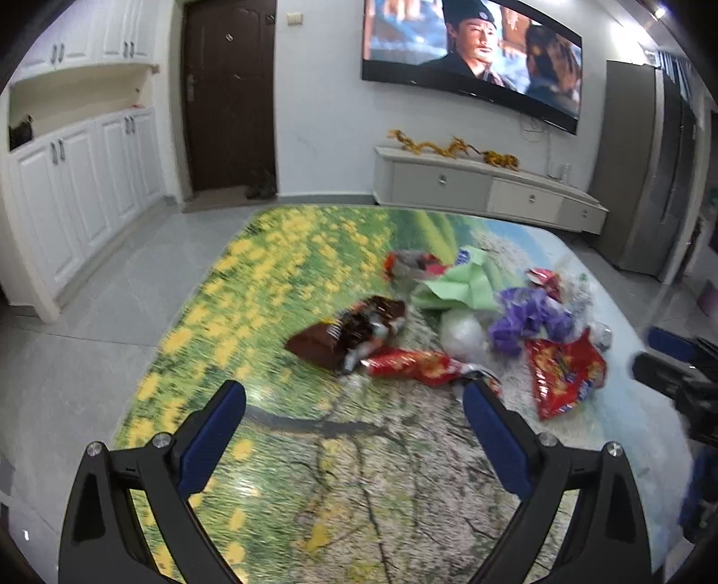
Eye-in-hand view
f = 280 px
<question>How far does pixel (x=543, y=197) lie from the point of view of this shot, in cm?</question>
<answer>134.9 centimeters.</answer>
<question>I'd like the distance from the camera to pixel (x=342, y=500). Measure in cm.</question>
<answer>13.1 centimeters.</answer>
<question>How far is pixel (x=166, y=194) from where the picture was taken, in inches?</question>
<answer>73.8 inches.</answer>
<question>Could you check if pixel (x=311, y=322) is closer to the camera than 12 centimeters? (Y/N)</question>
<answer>N.</answer>
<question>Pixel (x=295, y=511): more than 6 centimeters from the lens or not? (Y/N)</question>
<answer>Y.</answer>
